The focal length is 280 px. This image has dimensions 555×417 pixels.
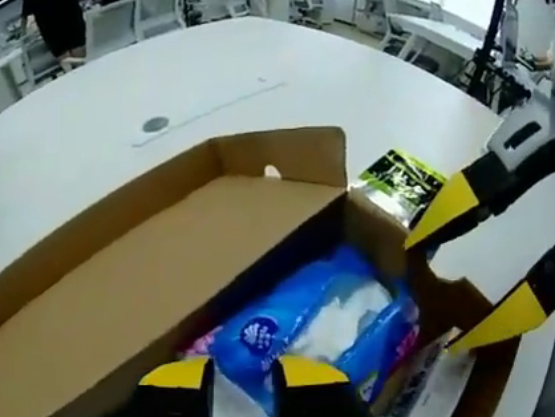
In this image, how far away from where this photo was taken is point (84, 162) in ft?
1.023

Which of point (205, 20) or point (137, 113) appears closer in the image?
point (137, 113)

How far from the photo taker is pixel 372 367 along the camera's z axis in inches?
4.39

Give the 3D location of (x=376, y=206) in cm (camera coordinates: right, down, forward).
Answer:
(5.9, -0.2, 16.1)

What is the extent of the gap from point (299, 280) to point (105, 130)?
383 millimetres

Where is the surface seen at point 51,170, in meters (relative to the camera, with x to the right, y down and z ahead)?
(-0.319, -0.063, 0.302)

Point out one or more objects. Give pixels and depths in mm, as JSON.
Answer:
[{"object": "blue soft pack", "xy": [321, 323], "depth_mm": 124}, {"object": "white table", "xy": [129, 97], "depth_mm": 434}, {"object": "green-and-black packet", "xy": [401, 174], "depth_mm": 318}]

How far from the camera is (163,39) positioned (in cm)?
71.6

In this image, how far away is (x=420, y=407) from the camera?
0.107m

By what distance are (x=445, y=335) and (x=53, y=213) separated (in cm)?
39.5

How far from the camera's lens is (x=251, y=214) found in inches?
7.05

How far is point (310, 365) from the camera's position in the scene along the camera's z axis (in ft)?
0.293

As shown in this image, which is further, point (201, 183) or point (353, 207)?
point (201, 183)

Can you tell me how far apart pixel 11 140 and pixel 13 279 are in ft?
1.471

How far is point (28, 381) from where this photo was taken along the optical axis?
0.290 ft

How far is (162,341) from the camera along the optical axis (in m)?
0.108

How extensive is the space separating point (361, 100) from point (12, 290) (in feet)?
1.756

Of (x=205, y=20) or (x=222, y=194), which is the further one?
(x=205, y=20)
